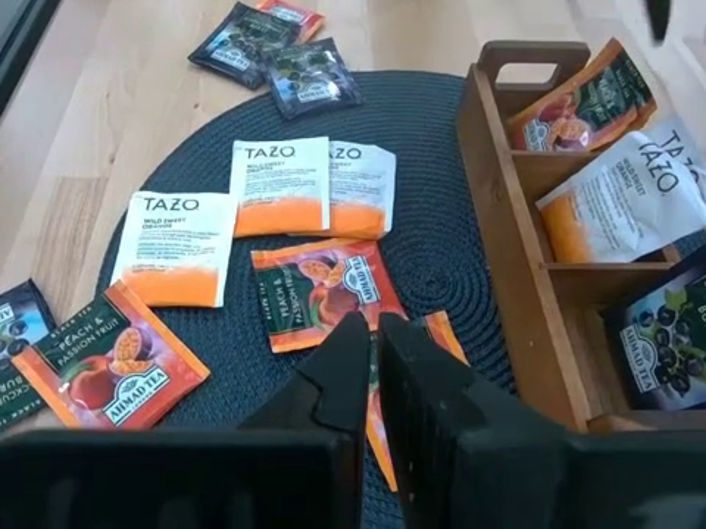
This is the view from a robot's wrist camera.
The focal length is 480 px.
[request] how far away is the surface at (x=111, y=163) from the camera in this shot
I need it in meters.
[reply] 0.315 meters
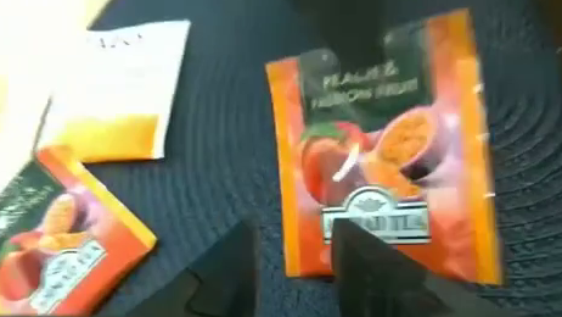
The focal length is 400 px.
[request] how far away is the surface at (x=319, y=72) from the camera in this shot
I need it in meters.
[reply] 0.138 meters
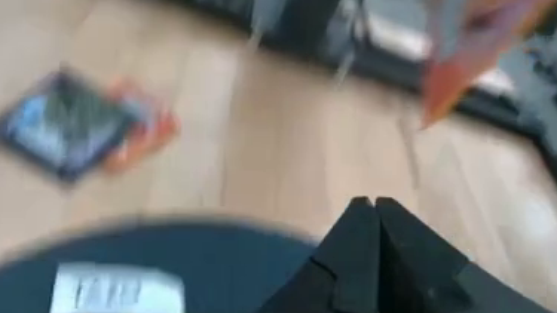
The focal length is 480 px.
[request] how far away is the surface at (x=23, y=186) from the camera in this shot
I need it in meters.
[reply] 0.309 meters
